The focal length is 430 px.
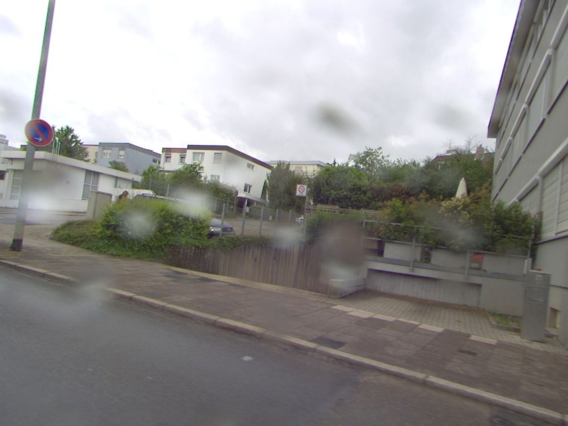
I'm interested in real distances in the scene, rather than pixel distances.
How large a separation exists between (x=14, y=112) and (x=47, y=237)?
189 inches

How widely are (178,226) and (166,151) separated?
158 feet

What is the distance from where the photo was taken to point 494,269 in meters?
10.5

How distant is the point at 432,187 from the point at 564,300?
902 inches

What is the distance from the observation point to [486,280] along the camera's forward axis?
1057cm

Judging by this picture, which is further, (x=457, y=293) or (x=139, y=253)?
(x=139, y=253)

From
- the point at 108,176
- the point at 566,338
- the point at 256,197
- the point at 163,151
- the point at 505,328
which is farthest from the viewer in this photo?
the point at 163,151

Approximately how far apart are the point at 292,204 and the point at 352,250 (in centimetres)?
3095

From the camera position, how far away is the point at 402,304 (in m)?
9.58

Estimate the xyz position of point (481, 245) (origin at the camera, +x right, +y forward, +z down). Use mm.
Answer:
(5028, 10611, 791)

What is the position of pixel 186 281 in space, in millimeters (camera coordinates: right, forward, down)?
(-2028, 8987, 1382)

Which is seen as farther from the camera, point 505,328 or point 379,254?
point 379,254

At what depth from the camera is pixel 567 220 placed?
802cm

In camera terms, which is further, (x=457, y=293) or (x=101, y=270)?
(x=457, y=293)

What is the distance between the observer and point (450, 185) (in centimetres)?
2927

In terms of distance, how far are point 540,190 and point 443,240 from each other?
2.77 metres

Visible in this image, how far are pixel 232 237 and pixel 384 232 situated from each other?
5.59m

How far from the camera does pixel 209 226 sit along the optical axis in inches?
554

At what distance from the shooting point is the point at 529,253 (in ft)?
33.1

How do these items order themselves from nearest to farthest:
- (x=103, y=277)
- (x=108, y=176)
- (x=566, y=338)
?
(x=566, y=338) < (x=103, y=277) < (x=108, y=176)

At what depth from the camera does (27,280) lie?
752cm

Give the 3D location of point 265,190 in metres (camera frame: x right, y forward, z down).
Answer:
(-2.42, 56.79, -2.79)

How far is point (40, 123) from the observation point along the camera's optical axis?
1010 centimetres
